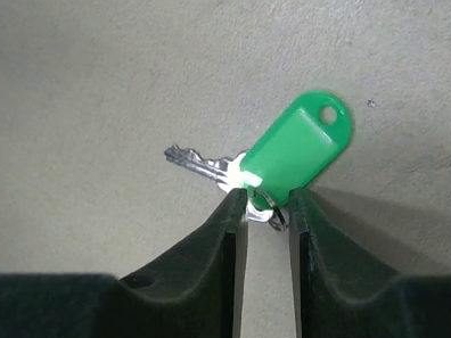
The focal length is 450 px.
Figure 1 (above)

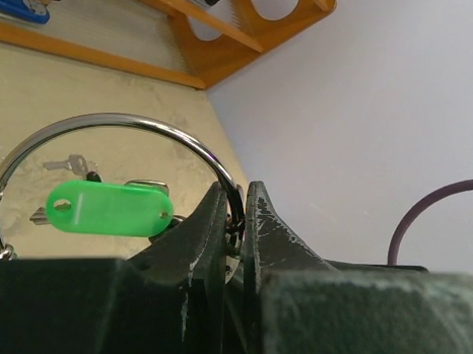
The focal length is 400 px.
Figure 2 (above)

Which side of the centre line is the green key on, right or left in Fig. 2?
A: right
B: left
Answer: B
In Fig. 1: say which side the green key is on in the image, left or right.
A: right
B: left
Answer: A
